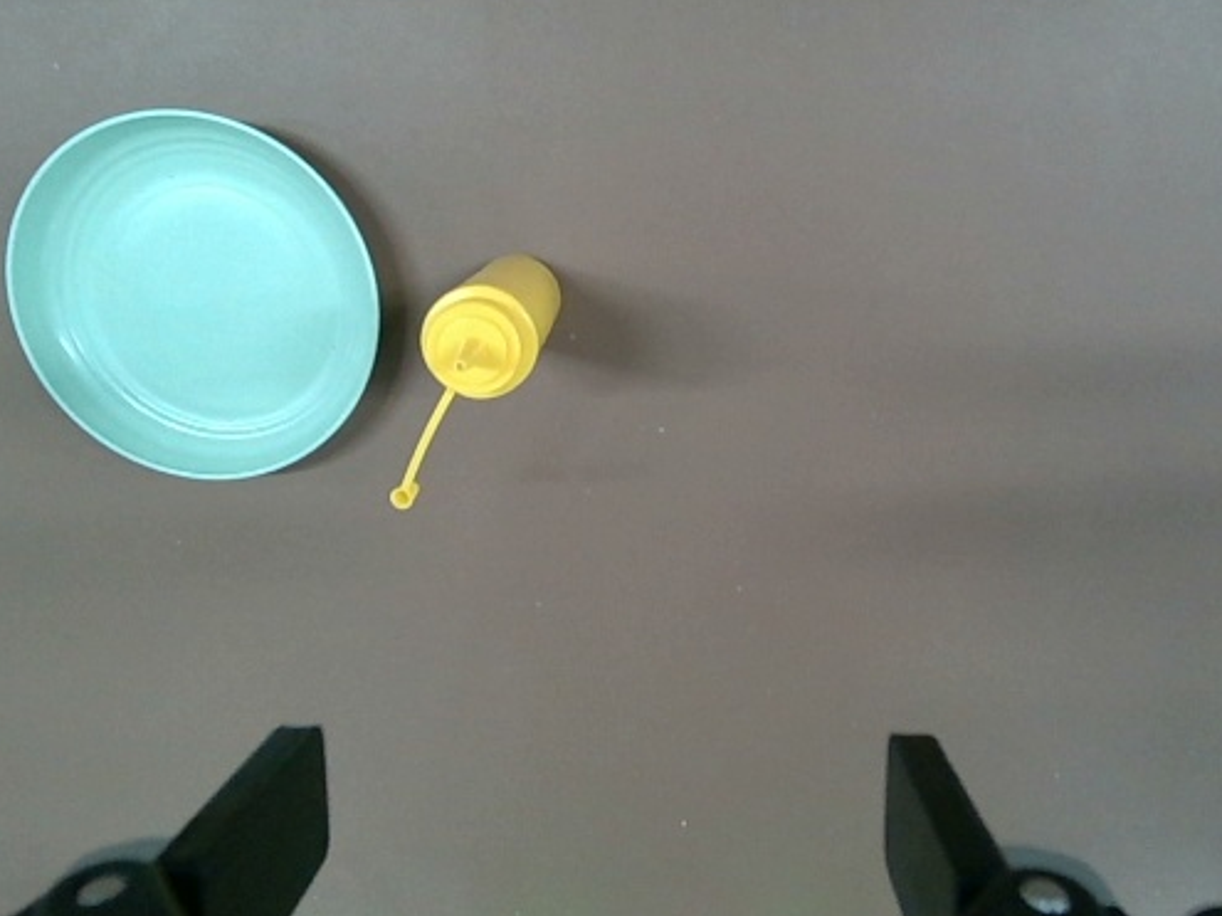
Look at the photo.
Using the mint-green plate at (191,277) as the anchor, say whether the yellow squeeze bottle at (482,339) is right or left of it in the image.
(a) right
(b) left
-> (a)
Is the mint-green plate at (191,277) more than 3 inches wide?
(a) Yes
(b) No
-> (a)
